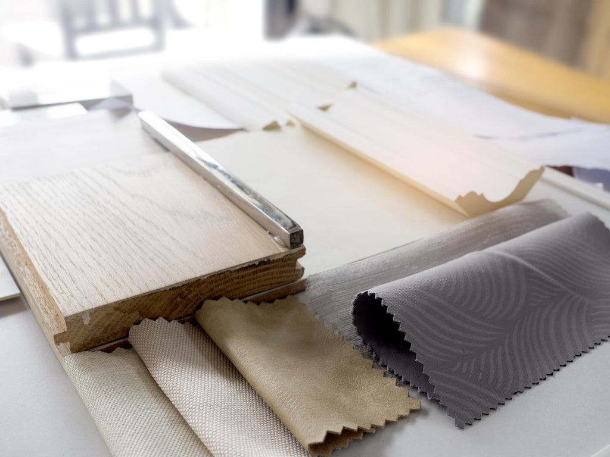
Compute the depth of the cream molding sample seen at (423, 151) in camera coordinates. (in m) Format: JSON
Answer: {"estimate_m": 0.746}
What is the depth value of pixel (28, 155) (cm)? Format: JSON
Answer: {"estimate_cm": 74.4}
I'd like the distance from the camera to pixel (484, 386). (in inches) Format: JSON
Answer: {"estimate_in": 21.2}
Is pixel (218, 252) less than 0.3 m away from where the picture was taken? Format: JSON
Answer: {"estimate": false}
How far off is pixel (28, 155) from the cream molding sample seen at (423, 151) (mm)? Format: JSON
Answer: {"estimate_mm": 304}
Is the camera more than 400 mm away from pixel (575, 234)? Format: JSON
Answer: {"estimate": true}
